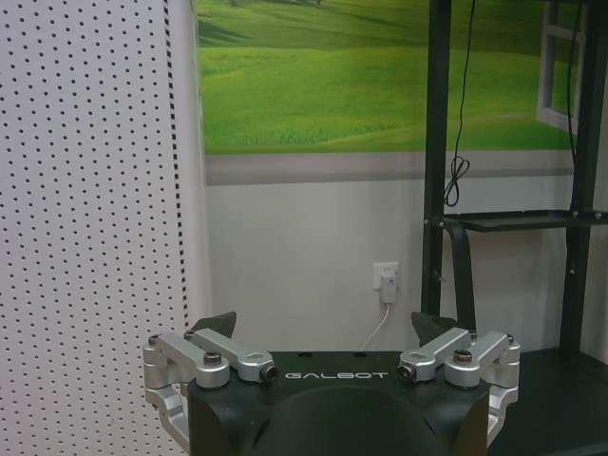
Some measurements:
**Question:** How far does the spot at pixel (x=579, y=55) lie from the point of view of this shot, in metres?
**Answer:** 1.188 metres

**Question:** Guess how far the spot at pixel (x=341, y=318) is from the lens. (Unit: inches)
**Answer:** 46.1 inches

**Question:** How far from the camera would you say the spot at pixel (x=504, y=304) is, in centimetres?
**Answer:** 127.6 centimetres

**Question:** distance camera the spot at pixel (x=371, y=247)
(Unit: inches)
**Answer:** 45.4 inches

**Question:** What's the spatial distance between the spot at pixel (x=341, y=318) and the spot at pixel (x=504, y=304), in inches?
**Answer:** 22.9 inches

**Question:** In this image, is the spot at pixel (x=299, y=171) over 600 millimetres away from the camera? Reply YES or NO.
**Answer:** YES

